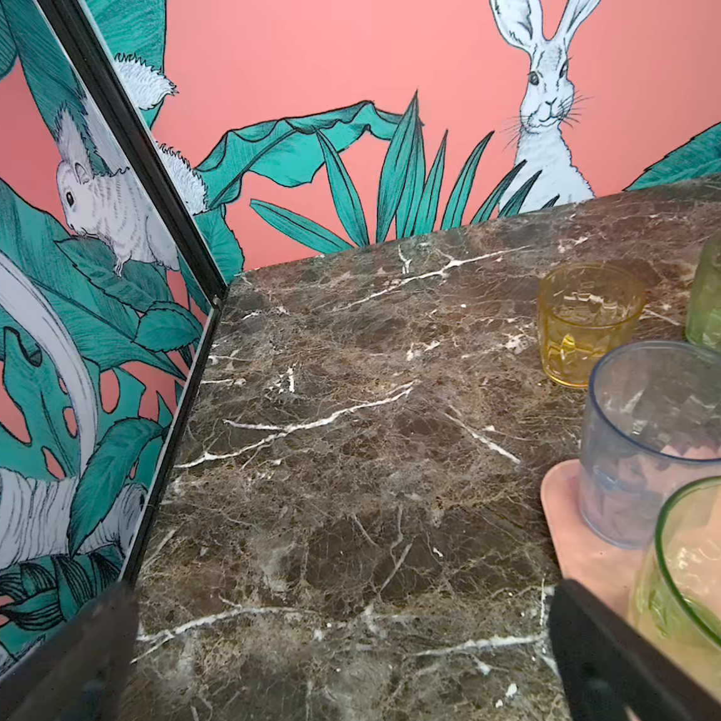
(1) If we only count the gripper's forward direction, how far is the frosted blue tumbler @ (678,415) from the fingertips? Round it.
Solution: 16 centimetres
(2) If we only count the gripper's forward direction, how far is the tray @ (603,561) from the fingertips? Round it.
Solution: 16 centimetres
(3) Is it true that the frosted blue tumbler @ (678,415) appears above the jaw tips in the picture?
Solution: Yes
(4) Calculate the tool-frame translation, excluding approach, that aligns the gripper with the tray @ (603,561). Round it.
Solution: Right: 20 centimetres and down: 18 centimetres
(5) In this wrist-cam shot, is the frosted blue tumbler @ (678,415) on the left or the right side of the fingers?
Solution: Right
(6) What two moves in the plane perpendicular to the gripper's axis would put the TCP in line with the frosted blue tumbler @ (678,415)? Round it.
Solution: Right: 22 centimetres and down: 6 centimetres
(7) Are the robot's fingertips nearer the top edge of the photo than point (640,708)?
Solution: Yes
